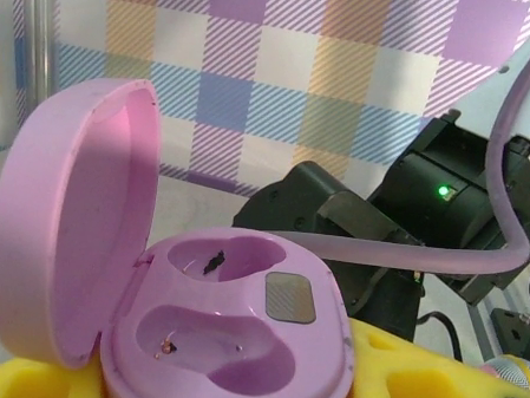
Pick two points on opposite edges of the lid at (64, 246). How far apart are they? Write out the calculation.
Actual span ≈ 4.0 cm
Edges: (40, 359), (101, 79)
Span in pixels = √((101 - 40)² + (359 - 79)²) = 287 px
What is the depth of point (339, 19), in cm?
67.9
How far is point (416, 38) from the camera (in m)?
0.66
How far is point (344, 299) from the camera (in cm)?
22.2
